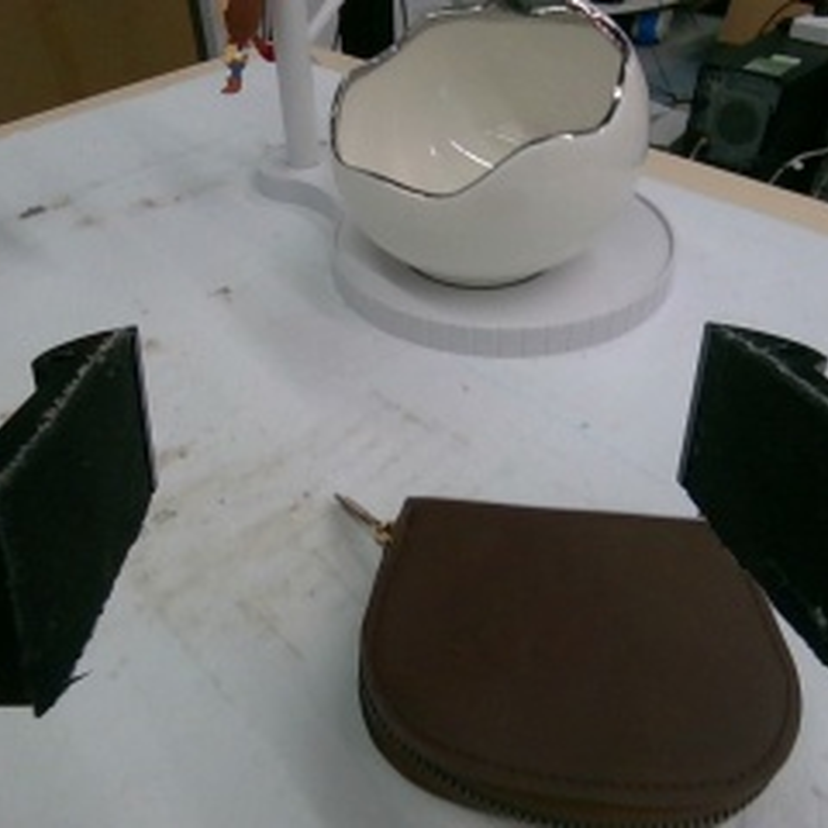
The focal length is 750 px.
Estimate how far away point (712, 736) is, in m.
0.167
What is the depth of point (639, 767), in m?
0.164
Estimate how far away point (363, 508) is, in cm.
26.2
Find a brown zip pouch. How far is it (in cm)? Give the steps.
Pixel: (581, 688)
Edges: (360, 660), (791, 660)
Apparent size = 791 − 360 = 431 px
Actual size ≈ 10.4 cm
Distance = focal length × actual size / apparent size = 750 × 10.4 / 431 = 18.1 cm
